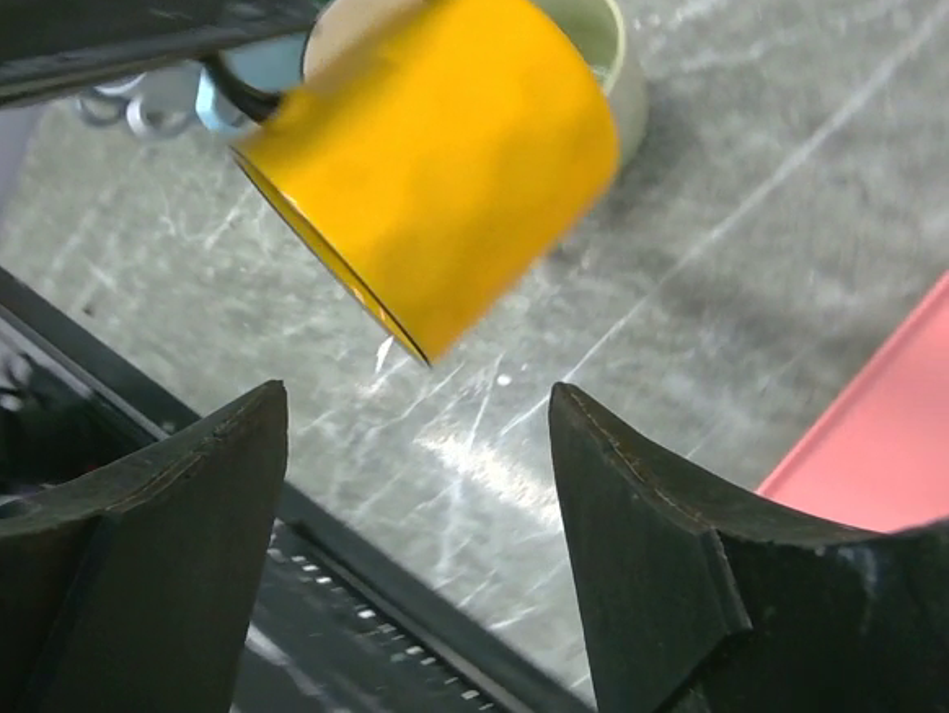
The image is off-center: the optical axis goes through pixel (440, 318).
Input: How far is the yellow mug from the fingertips along the camera's axes (x right, y down, z forward)? Express x, y, z in centimeters as the signed offset from the fingertips to it.
Output: (0.9, -6.1, 0.7)
